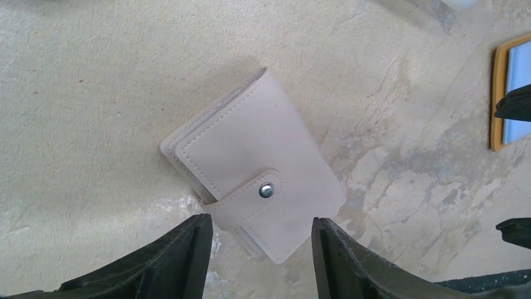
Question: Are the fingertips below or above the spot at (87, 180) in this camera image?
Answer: below

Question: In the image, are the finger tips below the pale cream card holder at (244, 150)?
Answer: yep

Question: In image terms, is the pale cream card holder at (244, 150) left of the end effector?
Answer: yep

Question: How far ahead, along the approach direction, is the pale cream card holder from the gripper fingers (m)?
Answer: 0.047

